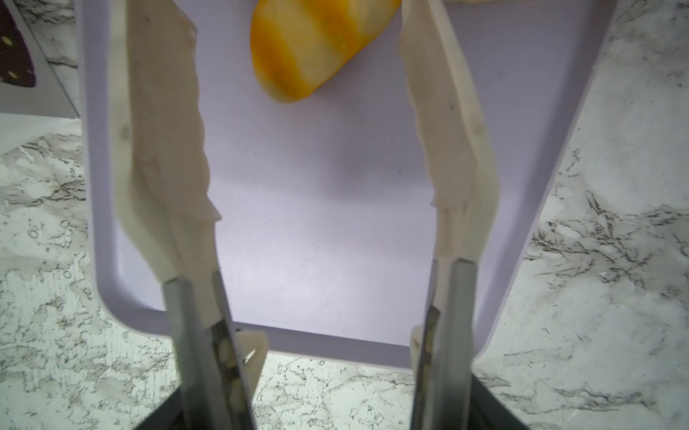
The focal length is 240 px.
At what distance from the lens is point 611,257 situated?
0.176m

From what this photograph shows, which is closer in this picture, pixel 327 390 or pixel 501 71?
pixel 501 71

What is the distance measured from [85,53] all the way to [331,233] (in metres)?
0.161

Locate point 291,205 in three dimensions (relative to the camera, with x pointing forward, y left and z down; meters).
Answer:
(0.153, 0.027, -0.001)

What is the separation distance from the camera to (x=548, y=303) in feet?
0.602

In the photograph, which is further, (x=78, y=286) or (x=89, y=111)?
(x=78, y=286)

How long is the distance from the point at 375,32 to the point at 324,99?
4.0cm

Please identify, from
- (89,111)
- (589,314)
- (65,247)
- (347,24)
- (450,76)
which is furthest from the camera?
(589,314)

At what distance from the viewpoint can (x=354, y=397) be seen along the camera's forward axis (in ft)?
0.650

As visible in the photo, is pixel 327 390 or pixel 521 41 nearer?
pixel 521 41

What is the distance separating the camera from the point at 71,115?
0.140 m

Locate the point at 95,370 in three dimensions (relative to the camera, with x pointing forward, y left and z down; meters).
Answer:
(0.184, 0.182, 0.117)

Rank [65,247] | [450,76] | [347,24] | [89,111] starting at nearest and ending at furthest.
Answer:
[450,76] → [347,24] → [89,111] → [65,247]

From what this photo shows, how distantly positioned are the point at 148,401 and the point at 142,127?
23.2cm

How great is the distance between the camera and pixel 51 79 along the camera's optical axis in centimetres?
13.5

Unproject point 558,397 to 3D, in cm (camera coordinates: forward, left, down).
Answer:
(20.6, -19.2, 15.3)

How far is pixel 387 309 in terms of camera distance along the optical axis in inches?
6.90

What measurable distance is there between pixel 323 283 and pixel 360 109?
10.9 cm

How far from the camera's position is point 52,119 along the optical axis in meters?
0.140

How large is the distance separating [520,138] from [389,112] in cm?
8.4

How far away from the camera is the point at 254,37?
0.374 feet

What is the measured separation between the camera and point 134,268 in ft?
0.529

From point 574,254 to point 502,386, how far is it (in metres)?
0.116
